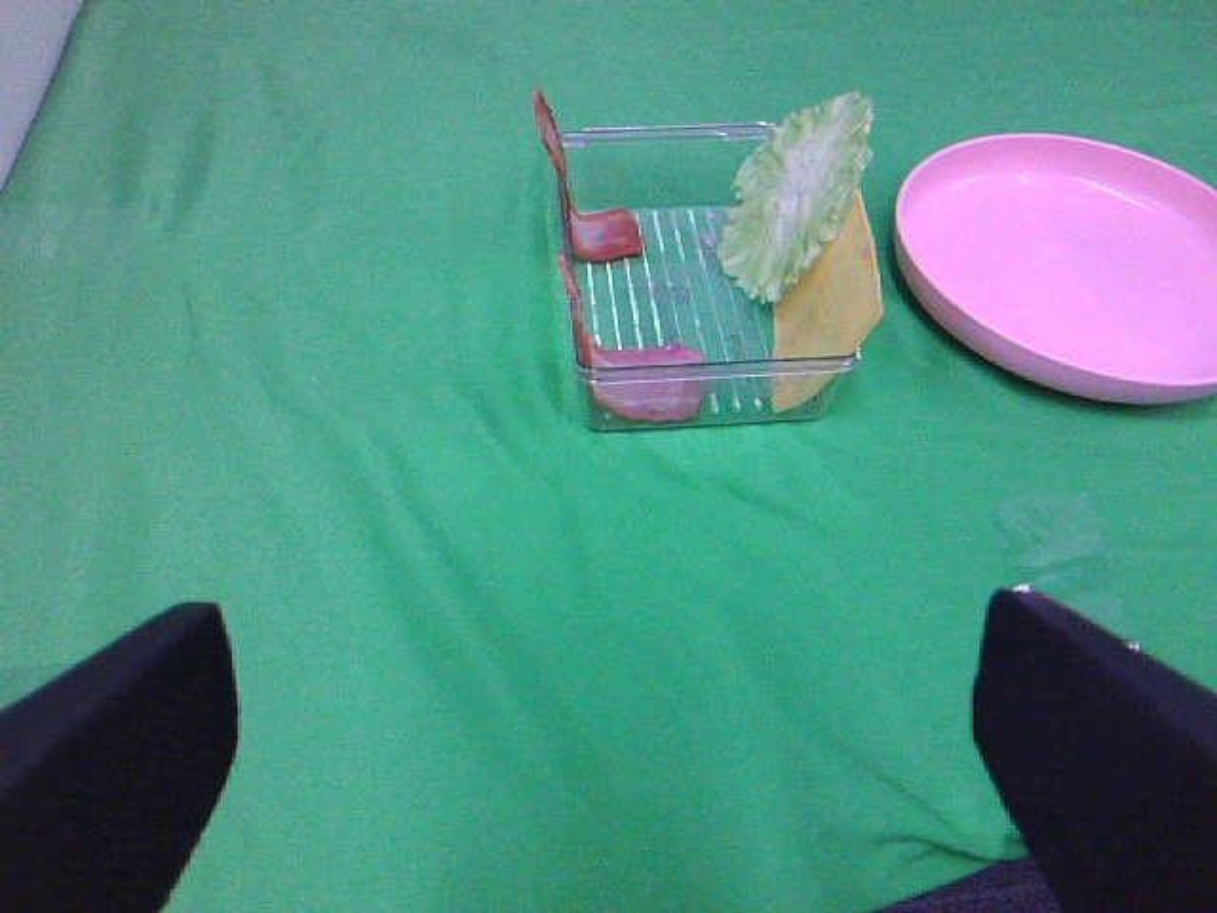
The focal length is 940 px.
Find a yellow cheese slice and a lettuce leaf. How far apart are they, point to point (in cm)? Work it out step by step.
Yellow cheese slice: at (841, 303), depth ~ 44.8 cm
Lettuce leaf: at (799, 189), depth ~ 50.3 cm
Difference across the image ~ 6.8 cm
Depth difference = 50.3 - 44.8 = 5.5 cm
Distance = sqrt(difference across the image**2 + depth difference**2) = sqrt(6.8**2 + 5.5**2) = 8.7 cm
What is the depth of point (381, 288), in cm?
51.8
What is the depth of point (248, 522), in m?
0.419
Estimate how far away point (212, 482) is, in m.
0.431
